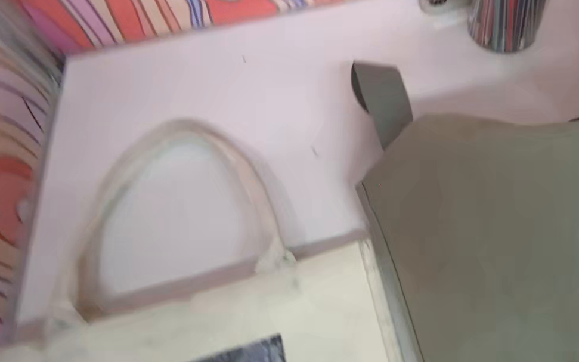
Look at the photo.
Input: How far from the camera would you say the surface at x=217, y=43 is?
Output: 546 mm.
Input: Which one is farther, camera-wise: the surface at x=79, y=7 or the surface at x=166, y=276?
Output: The surface at x=79, y=7.
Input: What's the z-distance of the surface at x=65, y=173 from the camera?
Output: 504 mm.
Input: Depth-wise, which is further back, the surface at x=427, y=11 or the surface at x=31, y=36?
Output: The surface at x=31, y=36.
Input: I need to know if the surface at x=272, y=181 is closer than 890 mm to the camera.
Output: Yes.
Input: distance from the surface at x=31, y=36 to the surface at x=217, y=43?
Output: 231 mm.
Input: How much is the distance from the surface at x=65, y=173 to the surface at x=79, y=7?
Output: 206 mm.
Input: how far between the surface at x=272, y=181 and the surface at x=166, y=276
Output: 133 mm.
